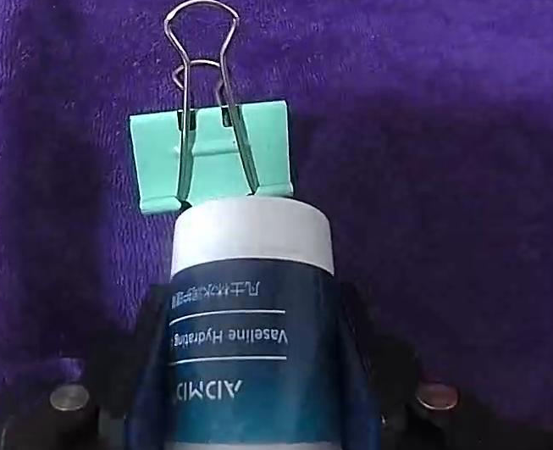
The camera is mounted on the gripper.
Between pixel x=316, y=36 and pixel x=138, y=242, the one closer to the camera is pixel x=138, y=242.
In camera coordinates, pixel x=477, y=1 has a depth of 18.4 cm.
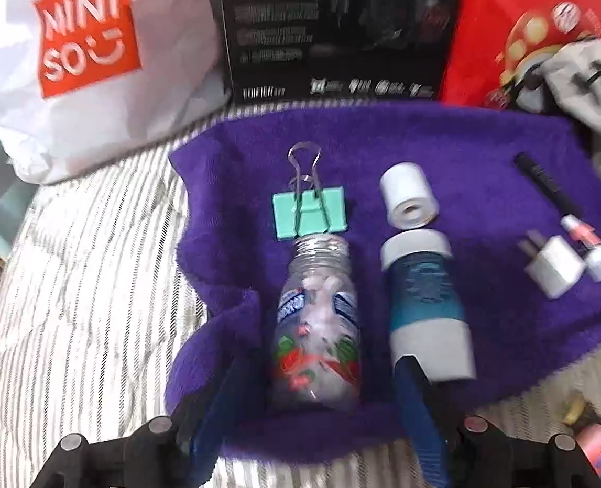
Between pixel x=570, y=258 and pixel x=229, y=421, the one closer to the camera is pixel x=229, y=421.
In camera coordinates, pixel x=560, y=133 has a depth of 22.7 cm.
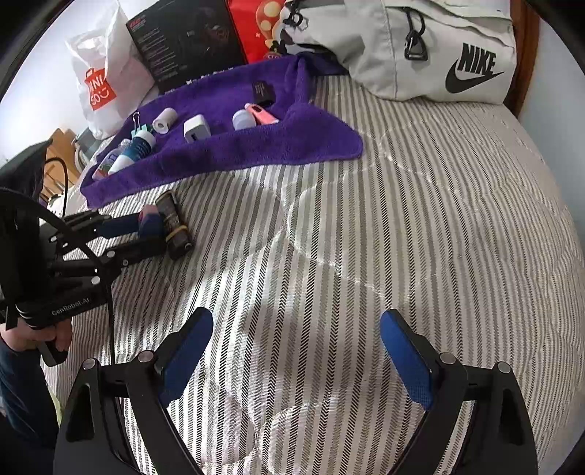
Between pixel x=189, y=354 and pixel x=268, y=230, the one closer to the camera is pixel x=189, y=354.
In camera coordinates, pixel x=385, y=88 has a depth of 19.7 cm.
